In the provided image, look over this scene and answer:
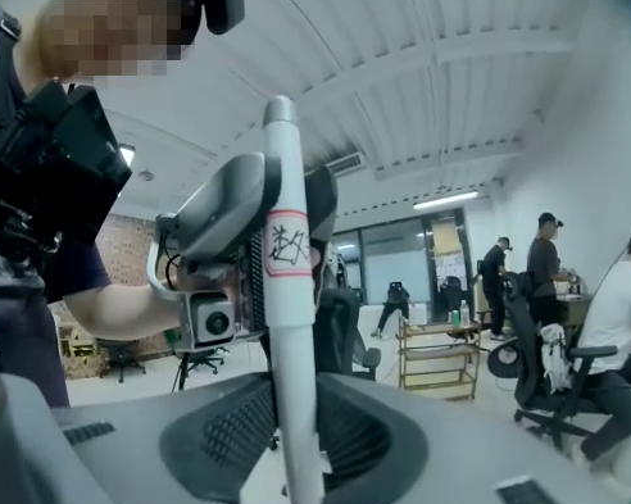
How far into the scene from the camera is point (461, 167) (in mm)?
2825

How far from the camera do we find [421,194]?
3.882 m

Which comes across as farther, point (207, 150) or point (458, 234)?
point (458, 234)

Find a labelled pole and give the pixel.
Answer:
(285, 332)

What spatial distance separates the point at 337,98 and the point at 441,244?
3.830 m

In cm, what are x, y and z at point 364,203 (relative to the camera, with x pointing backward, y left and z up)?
(-430.5, -111.5, 110.5)

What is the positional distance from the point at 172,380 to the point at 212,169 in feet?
9.279

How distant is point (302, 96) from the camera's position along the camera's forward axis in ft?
5.219

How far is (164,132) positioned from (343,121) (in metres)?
2.012

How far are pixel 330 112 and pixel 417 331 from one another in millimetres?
2299

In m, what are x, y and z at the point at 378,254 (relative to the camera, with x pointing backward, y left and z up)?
(-4.758, -1.590, -0.051)

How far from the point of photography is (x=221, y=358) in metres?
2.487

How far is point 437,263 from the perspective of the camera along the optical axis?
158.01 inches

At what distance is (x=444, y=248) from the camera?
3971 millimetres

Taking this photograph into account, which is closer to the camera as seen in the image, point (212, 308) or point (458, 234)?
point (212, 308)

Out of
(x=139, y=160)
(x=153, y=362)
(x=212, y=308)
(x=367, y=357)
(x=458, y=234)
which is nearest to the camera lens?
(x=212, y=308)

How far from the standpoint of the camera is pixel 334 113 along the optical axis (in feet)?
6.204

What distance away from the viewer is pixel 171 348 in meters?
2.572
